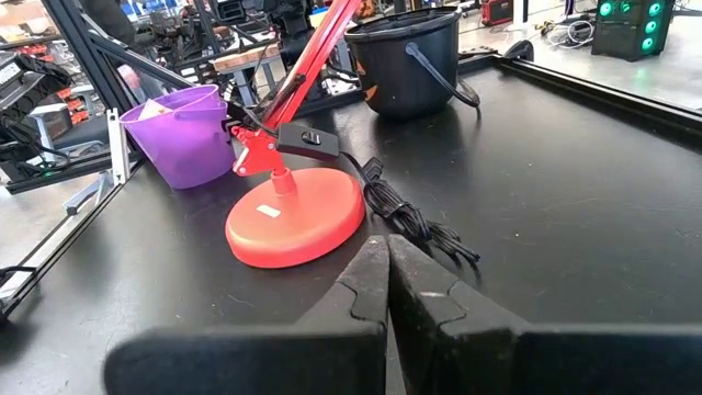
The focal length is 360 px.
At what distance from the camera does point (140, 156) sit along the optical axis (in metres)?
0.704

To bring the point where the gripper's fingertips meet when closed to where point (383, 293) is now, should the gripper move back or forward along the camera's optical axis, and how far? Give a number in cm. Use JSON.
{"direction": "back", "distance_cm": 4.1}

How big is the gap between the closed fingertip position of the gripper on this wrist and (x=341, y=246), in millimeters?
228

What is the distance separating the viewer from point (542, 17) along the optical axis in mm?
4788

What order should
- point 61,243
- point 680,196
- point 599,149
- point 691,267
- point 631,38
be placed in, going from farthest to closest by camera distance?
point 631,38 → point 61,243 → point 599,149 → point 680,196 → point 691,267

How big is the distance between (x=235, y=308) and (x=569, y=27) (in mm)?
4747

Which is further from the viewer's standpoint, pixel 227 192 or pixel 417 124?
pixel 417 124

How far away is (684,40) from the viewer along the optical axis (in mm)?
3141

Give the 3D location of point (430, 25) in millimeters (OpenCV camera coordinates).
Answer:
(108, -230, 473)

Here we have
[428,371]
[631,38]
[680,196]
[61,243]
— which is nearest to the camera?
[428,371]

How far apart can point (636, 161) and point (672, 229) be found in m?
0.106

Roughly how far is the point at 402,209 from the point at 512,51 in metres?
0.507

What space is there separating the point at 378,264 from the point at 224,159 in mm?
508

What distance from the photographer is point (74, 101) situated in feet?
10.848

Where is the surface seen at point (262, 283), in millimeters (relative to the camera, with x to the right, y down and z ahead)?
(-78, 77, 314)

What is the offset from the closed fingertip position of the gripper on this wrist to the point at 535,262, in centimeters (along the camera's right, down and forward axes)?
(12.9, 3.1, 15.6)

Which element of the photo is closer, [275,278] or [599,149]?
[275,278]

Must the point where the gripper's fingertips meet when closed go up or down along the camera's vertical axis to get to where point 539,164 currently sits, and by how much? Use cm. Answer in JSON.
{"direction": "up", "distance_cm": 5.4}

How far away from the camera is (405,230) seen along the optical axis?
32.7cm

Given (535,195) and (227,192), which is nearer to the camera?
(535,195)

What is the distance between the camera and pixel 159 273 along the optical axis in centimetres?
36.4

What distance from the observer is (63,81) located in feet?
2.699

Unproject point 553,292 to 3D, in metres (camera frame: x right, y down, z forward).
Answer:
(0.138, 0.065, 0.240)

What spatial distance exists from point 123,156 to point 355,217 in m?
0.529

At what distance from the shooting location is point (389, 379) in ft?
0.705

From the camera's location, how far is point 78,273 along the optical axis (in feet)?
1.305

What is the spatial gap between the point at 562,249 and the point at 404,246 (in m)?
0.230
